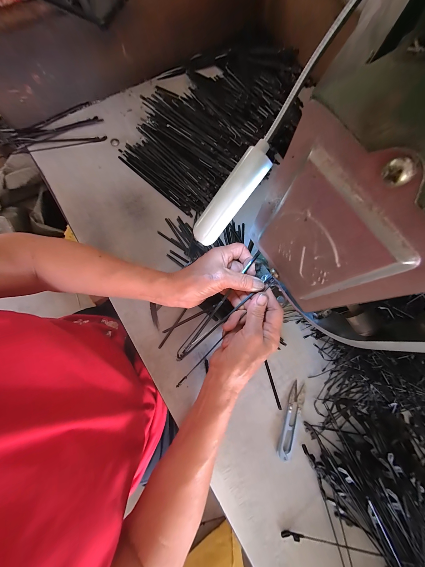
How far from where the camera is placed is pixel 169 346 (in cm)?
30.8

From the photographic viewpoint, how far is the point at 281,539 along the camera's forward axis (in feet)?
0.84

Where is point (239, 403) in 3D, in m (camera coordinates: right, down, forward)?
(0.040, 0.176, 0.293)

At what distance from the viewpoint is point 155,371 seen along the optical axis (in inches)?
11.70

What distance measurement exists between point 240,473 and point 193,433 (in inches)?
4.43

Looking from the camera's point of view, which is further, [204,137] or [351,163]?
[204,137]

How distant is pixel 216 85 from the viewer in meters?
0.40

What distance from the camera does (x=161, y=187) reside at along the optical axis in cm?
36.4

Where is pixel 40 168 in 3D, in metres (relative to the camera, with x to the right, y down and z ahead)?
(-0.316, -0.211, 0.367)

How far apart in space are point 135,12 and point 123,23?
0.03m

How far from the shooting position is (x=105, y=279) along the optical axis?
0.25 meters

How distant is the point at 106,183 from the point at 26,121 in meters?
0.20

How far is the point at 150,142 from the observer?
368mm

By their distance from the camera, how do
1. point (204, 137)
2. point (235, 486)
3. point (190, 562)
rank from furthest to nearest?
point (190, 562) → point (204, 137) → point (235, 486)

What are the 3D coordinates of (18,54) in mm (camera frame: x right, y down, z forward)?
(-306, -360, 314)

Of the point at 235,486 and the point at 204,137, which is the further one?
the point at 204,137

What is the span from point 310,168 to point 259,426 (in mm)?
321

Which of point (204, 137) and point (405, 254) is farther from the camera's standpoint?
point (204, 137)

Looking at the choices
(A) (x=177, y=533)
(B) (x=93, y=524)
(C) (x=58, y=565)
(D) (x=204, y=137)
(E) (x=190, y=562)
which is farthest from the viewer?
(E) (x=190, y=562)

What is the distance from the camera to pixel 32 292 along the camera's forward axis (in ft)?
0.92

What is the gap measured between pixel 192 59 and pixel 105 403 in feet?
2.17

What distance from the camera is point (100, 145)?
15.36 inches

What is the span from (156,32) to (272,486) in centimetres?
79.3
